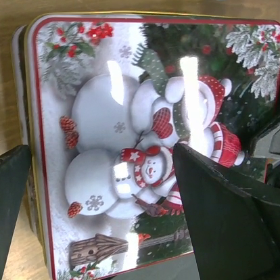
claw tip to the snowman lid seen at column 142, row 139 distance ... 27 millimeters
